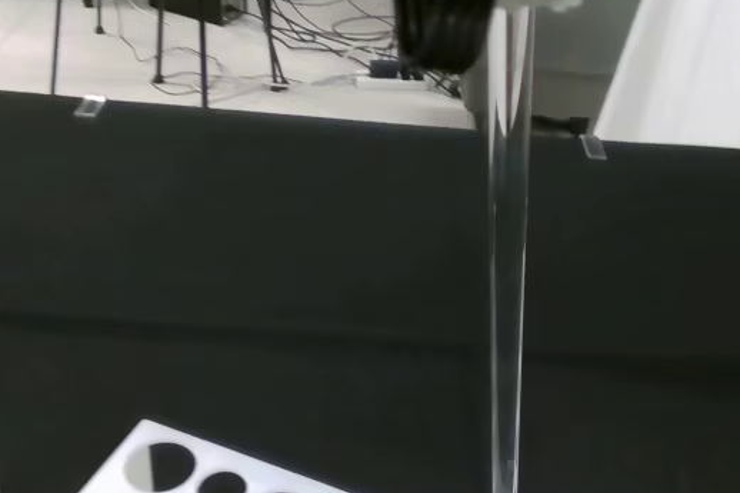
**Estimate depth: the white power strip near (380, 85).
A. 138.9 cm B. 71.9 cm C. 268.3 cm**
C

